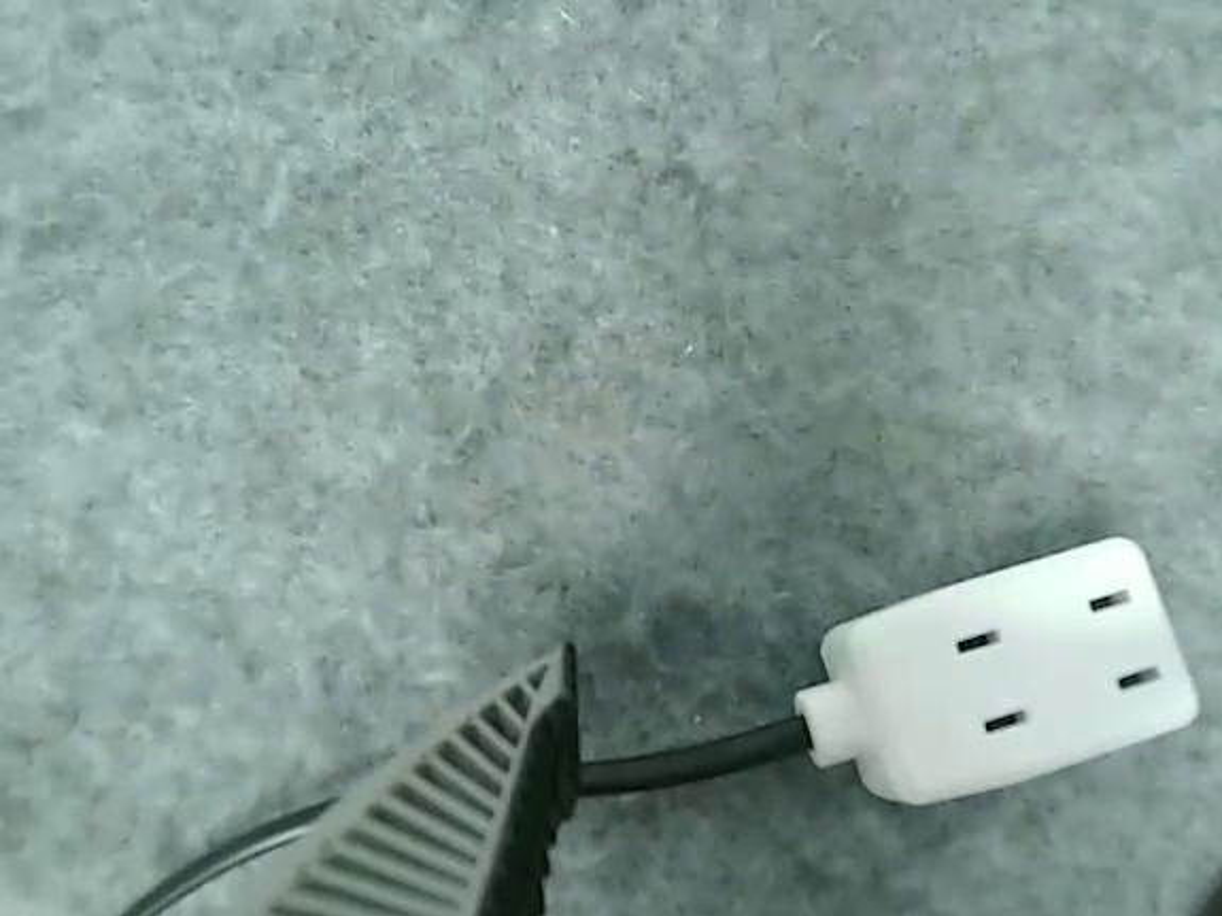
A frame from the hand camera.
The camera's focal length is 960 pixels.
What is the longest dimension of the white outlet socket in millimeters? Leave out the unit.

56

Would the white outlet socket make it through a 66 mm-wide passage? Reply YES or NO.

YES.

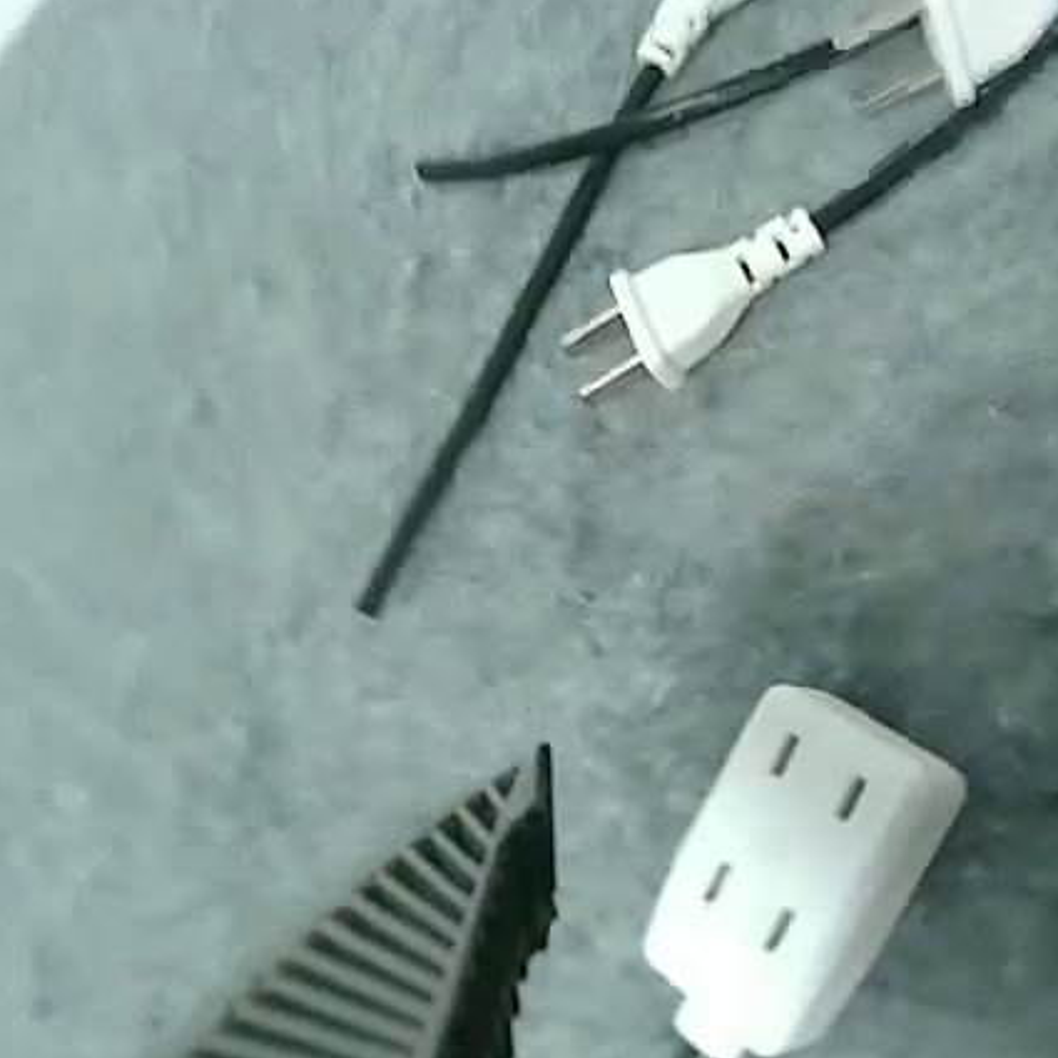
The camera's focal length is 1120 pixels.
What is the longest dimension of the white plastic two-outlet socket block in millimeters? Leave out the unit.

56

Would the white plastic two-outlet socket block make it through a 15 mm-wide passage? Reply YES or NO.

NO.

